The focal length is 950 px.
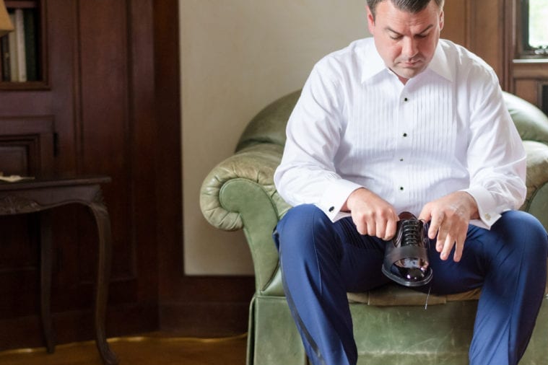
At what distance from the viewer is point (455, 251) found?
2.06 metres

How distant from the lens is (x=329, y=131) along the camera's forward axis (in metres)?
2.31

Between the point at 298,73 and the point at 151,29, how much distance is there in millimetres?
526

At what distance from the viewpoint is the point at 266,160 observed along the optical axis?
8.29 feet

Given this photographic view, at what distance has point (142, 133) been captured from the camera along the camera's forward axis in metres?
3.27

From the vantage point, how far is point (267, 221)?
8.01ft

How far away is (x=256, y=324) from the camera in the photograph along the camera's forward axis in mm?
2466

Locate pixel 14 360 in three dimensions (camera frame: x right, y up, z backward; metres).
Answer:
(-0.82, -0.56, -2.95)

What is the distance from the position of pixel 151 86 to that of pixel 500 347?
5.49 ft

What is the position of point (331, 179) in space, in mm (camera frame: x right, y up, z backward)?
(131, 6, -2161)

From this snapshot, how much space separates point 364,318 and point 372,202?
1.59 ft

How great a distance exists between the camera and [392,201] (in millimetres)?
2317

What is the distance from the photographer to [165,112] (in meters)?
3.31

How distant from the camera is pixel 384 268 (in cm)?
209

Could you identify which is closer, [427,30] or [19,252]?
[427,30]

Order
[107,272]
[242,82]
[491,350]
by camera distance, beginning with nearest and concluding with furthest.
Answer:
[491,350], [107,272], [242,82]

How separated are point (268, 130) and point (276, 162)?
1.44 ft

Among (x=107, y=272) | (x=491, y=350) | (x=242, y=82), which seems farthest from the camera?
(x=242, y=82)

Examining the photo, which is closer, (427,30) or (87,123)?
(427,30)

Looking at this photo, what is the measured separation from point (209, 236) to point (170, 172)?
0.26 meters

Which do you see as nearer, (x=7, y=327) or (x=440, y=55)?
(x=440, y=55)

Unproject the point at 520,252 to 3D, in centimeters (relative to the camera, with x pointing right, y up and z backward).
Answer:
(54, -15, -209)

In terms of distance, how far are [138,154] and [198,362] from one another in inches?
31.2
